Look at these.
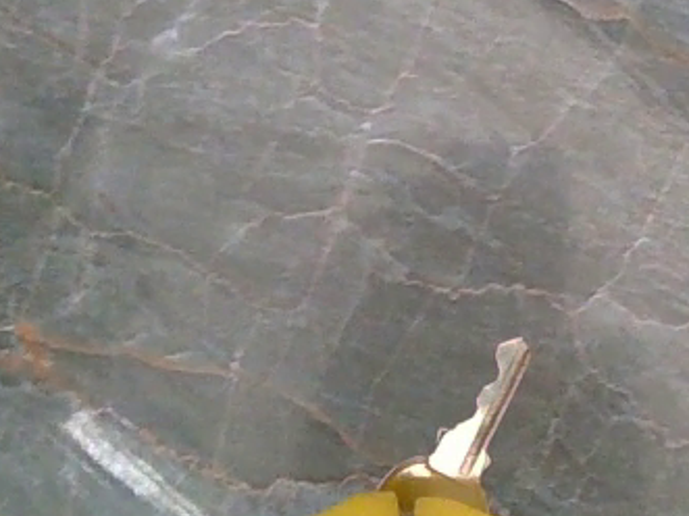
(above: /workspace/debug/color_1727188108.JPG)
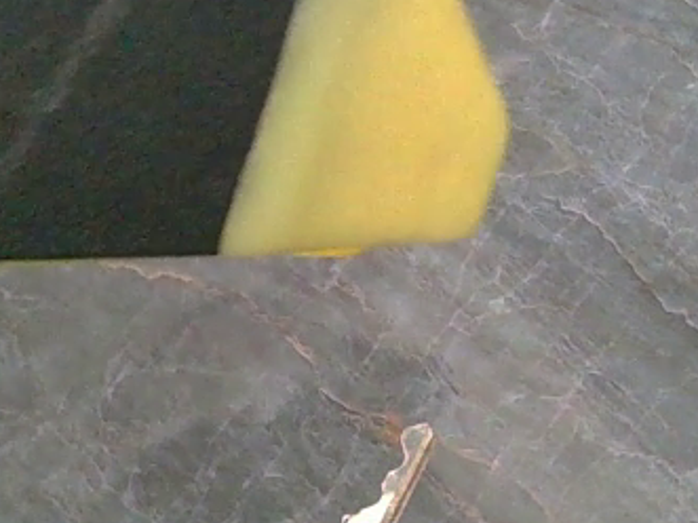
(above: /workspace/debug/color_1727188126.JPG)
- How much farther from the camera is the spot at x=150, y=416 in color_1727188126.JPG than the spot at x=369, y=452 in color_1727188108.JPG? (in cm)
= 15.1
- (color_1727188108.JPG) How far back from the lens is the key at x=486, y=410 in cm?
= 12.9
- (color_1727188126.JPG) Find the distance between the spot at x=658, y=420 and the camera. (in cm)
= 25.9
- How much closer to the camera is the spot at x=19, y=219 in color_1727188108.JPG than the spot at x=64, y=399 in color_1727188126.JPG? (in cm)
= 15.1
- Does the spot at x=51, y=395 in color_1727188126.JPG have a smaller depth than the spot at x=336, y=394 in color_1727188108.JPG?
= no
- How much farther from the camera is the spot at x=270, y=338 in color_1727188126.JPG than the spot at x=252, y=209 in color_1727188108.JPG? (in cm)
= 15.5
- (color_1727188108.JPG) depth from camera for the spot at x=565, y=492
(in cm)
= 12.8
